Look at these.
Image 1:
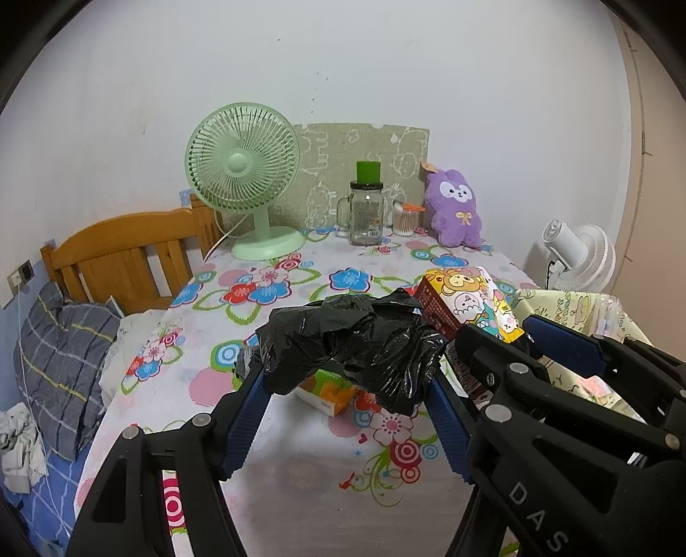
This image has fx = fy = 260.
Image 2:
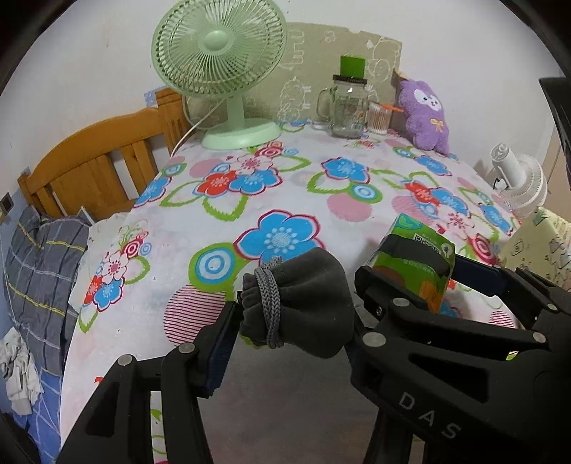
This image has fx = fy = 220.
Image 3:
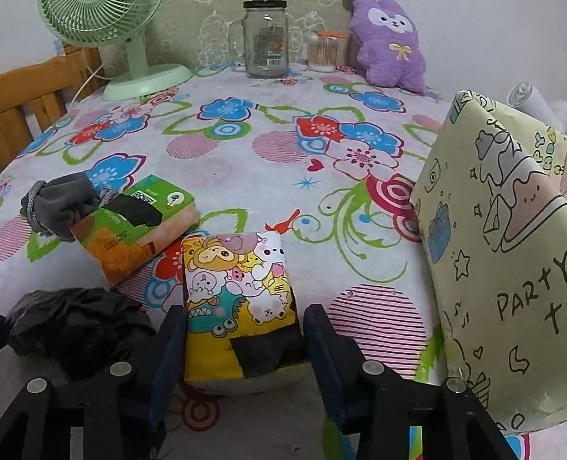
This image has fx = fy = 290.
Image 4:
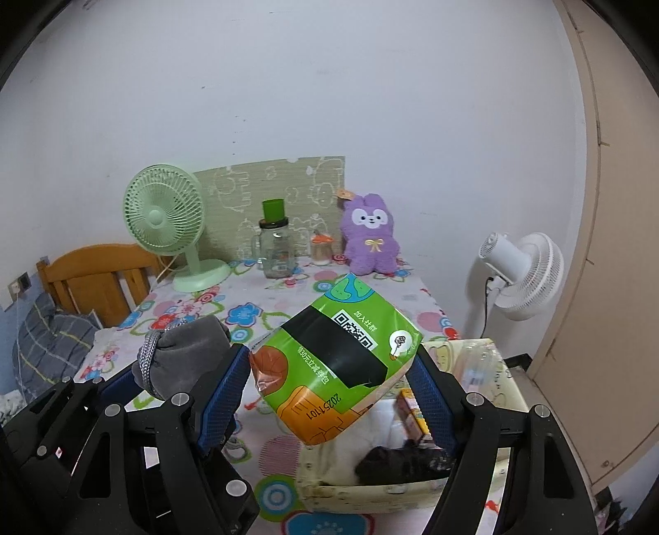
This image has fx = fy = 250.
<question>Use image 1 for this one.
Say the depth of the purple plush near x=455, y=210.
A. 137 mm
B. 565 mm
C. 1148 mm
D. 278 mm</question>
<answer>B</answer>
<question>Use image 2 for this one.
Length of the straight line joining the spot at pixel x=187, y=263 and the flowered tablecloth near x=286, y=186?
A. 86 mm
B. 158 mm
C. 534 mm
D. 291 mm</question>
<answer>B</answer>
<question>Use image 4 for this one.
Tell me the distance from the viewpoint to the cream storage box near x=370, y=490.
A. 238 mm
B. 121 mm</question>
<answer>B</answer>
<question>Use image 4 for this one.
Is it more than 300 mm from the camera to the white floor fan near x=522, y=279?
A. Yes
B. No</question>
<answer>A</answer>
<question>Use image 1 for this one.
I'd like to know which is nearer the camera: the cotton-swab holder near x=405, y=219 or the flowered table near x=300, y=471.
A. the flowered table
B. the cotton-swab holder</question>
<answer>A</answer>
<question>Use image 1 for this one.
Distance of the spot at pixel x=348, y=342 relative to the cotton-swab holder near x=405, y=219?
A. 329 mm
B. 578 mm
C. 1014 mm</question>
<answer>B</answer>
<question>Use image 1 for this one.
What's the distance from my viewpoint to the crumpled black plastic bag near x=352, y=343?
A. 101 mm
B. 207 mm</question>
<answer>A</answer>
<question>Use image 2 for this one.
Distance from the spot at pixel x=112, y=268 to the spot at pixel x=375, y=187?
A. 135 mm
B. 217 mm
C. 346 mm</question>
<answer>C</answer>
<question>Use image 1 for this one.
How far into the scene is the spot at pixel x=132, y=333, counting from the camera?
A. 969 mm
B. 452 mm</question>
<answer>B</answer>
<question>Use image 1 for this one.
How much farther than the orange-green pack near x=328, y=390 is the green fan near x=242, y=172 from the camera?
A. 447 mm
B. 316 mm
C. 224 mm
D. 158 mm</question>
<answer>D</answer>
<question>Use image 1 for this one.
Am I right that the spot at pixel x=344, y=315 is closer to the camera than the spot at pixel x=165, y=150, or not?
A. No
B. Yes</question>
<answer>B</answer>
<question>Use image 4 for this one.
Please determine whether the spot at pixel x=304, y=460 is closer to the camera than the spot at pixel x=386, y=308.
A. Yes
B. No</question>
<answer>B</answer>
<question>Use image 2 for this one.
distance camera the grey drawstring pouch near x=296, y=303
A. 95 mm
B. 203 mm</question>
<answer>A</answer>
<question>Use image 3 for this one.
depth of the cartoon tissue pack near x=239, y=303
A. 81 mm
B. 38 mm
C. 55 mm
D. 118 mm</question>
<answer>D</answer>
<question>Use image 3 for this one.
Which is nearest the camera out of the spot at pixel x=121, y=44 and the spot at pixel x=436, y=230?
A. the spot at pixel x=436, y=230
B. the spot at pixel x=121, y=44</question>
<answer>A</answer>
